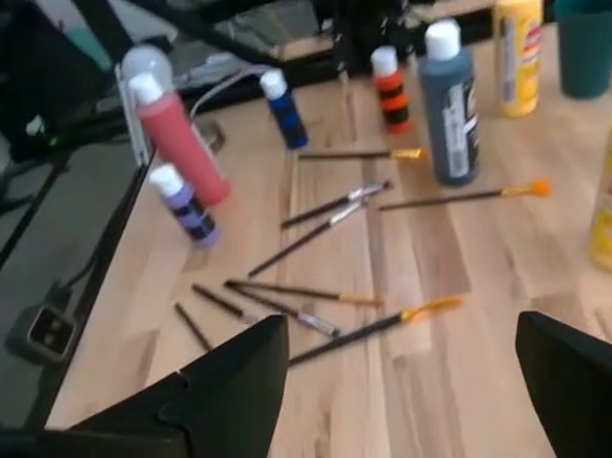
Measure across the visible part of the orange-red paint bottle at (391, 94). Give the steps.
Physical size ≈ 10.3 cm
Edges: (381, 46), (400, 131)
Size in pixels = √((400 − 381)² + (131 − 46)²) = 87 px
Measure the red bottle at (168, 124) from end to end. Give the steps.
Physical size ≈ 16.5 cm
Edges: (138, 74), (216, 203)
Size in pixels = √((216 − 138)² + (203 − 74)²) = 151 px
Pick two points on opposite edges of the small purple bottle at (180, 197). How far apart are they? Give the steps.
Physical size ≈ 10.2 cm
Edges: (158, 167), (213, 243)
Size in pixels = √((213 − 158)² + (243 − 167)²) = 94 px
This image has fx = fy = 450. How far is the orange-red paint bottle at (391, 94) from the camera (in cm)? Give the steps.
Distance from the camera = focal length × physical size ÷ size in pixels = 450 × 10.3 ÷ 87 = 53.3 cm
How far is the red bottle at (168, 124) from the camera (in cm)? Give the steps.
Distance from the camera = focal length × physical size ÷ size in pixels = 450 × 16.5 ÷ 151 = 49.2 cm
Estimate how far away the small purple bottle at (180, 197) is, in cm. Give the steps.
Distance from the camera = focal length × physical size ÷ size in pixels = 450 × 10.2 ÷ 94 = 48.8 cm
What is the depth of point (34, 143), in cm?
78.9
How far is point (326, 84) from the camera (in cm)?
71.2
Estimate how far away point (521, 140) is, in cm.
52.1
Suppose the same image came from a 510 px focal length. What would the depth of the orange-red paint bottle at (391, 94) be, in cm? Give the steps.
Distance from the camera = focal length × physical size ÷ size in pixels = 510 × 10.3 ÷ 87 = 60.4 cm
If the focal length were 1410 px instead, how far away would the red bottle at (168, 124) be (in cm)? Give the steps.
Distance from the camera = focal length × physical size ÷ size in pixels = 1410 × 16.5 ÷ 151 = 154.1 cm
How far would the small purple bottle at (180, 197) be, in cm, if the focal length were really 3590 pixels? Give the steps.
Distance from the camera = focal length × physical size ÷ size in pixels = 3590 × 10.2 ÷ 94 = 389.6 cm
